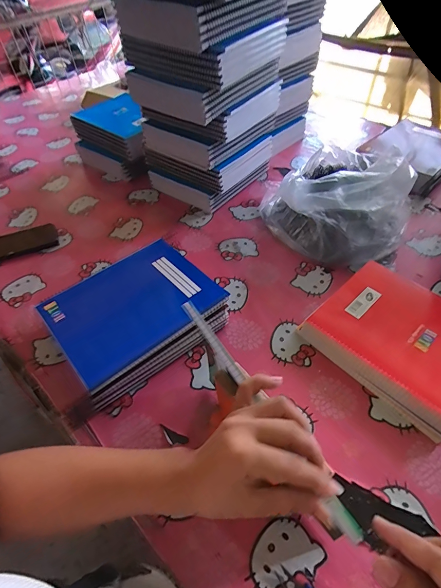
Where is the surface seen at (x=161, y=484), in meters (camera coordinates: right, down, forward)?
(-0.048, 0.153, 0.273)

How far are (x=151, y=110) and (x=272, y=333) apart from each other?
58.9cm

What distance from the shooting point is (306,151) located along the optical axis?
1.01 metres

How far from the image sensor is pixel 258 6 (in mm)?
598

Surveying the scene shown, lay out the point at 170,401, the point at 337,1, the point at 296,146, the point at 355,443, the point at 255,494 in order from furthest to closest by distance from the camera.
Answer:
the point at 337,1
the point at 296,146
the point at 170,401
the point at 355,443
the point at 255,494

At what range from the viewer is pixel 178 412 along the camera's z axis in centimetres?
50.9

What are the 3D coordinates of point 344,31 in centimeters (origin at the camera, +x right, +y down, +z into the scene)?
(56.2, -118.8, 154.0)

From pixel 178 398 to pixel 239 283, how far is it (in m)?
0.26

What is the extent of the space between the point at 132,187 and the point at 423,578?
3.087 ft

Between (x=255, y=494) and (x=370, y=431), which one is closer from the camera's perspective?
(x=255, y=494)

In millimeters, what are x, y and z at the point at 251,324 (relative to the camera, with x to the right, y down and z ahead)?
(55, 54, 603)

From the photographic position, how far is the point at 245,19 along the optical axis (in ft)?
1.94

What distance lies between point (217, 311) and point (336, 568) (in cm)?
35.6

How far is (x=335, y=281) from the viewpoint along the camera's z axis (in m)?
0.66

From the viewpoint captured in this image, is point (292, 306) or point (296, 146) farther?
point (296, 146)

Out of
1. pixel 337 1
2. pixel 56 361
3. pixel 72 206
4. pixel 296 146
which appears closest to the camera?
pixel 56 361

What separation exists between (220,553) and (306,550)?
0.321 ft

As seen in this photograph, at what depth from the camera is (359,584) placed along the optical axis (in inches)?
14.34

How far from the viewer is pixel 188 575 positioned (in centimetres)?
37.9

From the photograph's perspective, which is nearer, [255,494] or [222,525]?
[255,494]

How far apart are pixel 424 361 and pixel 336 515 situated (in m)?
0.44

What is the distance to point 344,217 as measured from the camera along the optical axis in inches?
25.22

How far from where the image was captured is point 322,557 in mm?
382
